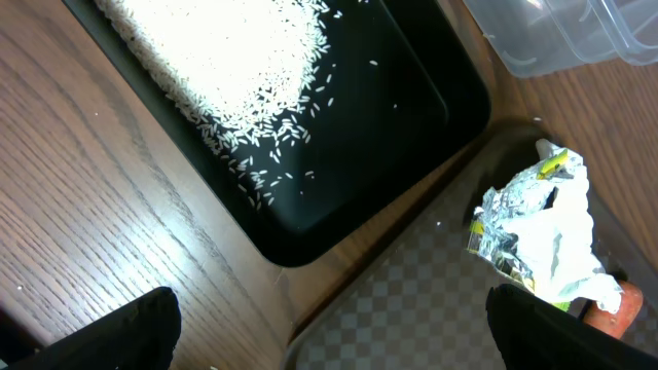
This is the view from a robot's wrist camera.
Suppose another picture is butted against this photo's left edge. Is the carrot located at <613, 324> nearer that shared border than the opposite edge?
No

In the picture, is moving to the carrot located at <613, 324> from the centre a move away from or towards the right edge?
Towards

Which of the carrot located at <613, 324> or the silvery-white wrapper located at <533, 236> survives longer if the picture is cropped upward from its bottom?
The silvery-white wrapper

